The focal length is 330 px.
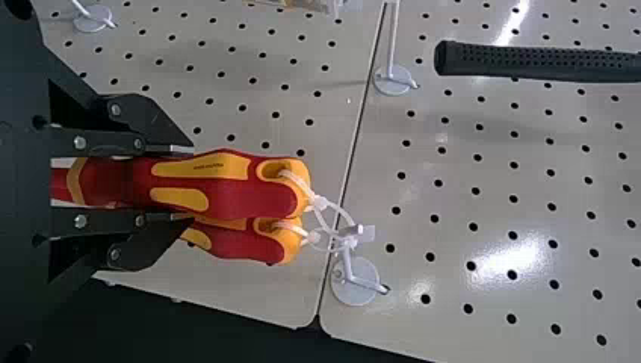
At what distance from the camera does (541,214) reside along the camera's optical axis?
0.25m

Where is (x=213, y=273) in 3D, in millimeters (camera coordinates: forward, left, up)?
(229, 78, -65)

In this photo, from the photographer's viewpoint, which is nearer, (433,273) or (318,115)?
(433,273)

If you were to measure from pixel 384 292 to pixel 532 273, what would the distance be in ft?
0.35

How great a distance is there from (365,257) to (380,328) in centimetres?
4.7

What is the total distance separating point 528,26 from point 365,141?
0.21 metres

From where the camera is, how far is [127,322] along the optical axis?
0.23m

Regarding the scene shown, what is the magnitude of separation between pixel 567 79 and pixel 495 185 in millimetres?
88

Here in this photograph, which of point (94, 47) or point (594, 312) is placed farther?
point (94, 47)

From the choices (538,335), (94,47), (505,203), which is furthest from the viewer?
(94,47)

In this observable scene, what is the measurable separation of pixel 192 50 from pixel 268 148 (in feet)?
0.41

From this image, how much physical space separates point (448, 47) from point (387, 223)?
0.13 m

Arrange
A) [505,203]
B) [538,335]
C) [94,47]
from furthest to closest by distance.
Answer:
[94,47] > [505,203] > [538,335]

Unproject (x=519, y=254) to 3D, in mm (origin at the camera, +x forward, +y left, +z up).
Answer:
(237, -141, -54)

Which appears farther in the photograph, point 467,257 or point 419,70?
point 419,70

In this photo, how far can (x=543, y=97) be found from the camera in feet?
0.94

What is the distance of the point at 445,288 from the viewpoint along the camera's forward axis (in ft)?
0.75

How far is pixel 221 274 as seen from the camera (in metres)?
0.23

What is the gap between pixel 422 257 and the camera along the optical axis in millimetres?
236

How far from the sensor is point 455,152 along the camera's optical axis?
267 mm

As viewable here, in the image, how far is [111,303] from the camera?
0.768 ft

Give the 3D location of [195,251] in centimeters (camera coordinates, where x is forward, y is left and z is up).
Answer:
(23.4, 9.3, -5.1)

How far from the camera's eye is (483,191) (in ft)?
0.84
